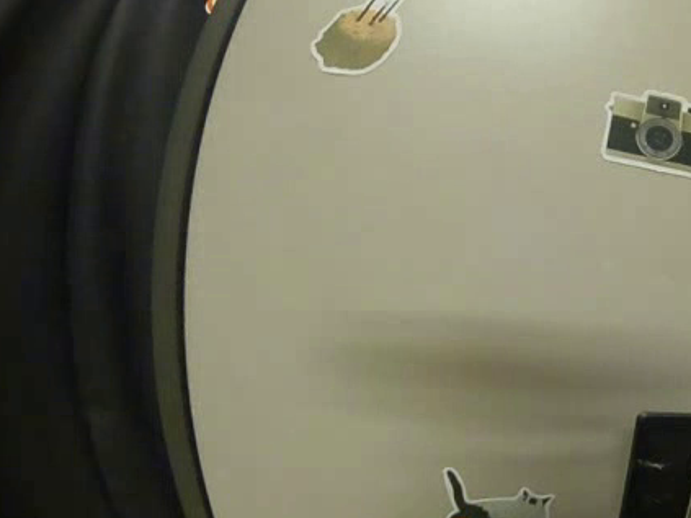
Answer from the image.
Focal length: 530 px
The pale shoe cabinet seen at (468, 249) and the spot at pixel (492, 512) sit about 5.7 inches from each other.
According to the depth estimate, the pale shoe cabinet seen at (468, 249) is 8.3 inches from the camera.
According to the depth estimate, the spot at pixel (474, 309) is 8.4 inches from the camera.
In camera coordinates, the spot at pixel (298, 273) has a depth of 9.2 inches.
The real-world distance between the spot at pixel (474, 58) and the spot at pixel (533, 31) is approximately 1.1 inches.
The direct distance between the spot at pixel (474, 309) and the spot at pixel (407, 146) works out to 3.3 inches.
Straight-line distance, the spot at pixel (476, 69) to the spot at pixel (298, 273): 4.9 inches.
